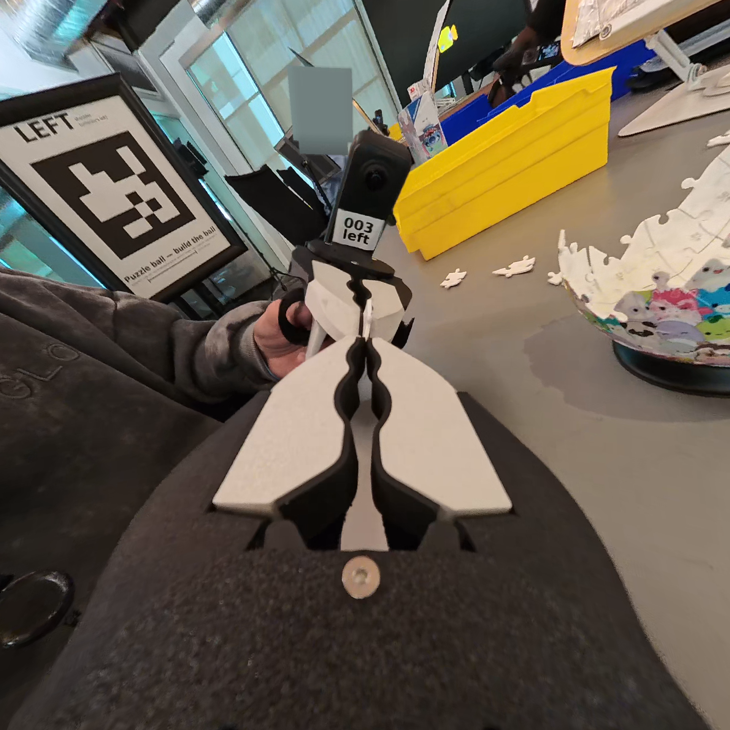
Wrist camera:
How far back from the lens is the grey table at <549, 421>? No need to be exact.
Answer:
Approximately 19cm.
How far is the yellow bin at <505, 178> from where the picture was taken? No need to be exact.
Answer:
Around 42cm.
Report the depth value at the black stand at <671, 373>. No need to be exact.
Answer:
About 17cm from the camera.
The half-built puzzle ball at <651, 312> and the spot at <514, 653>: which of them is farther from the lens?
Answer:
My answer is the half-built puzzle ball at <651, 312>.
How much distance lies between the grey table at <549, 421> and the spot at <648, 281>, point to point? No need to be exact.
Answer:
Close to 12cm.
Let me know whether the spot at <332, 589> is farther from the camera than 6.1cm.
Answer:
no
